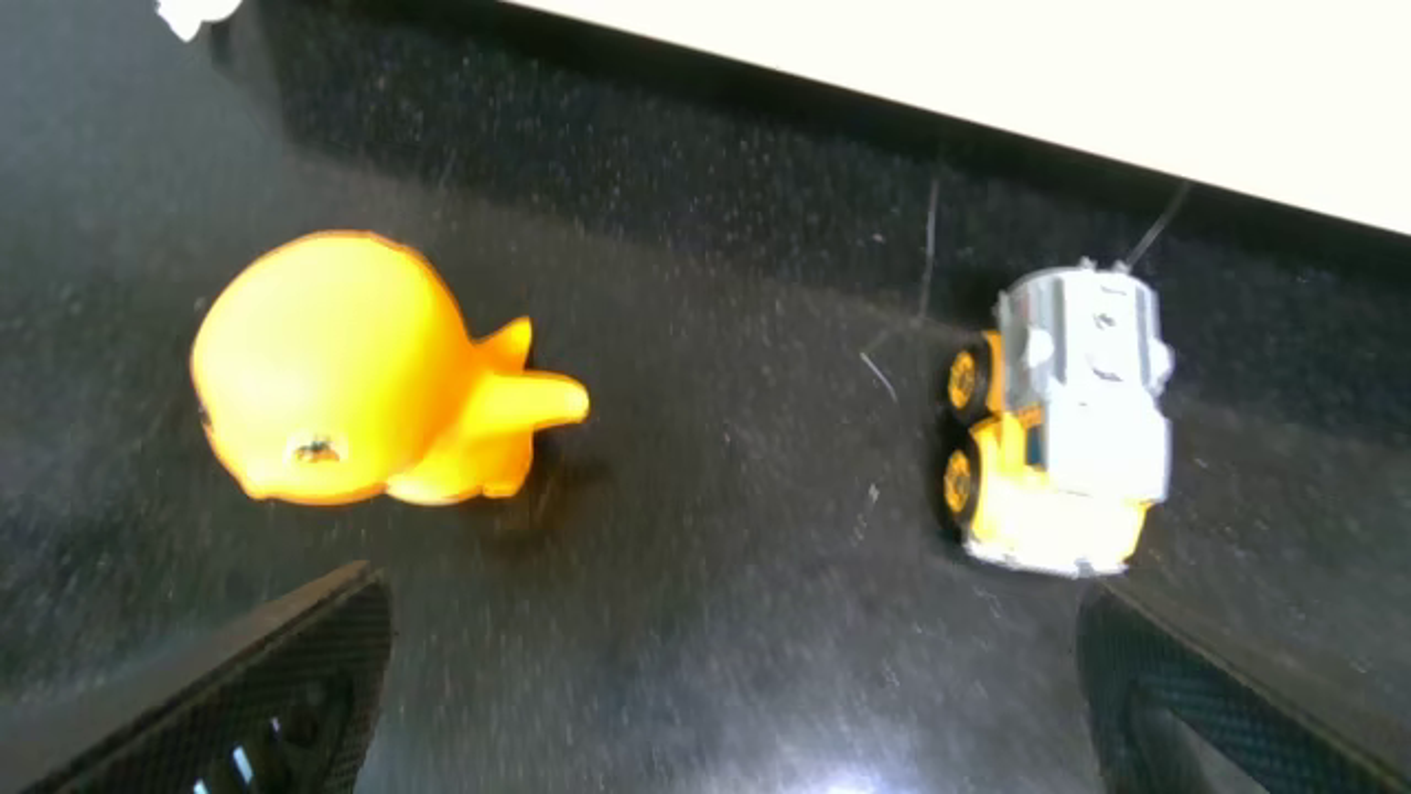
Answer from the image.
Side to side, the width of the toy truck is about 7 centimeters.
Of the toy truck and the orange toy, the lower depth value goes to the orange toy.
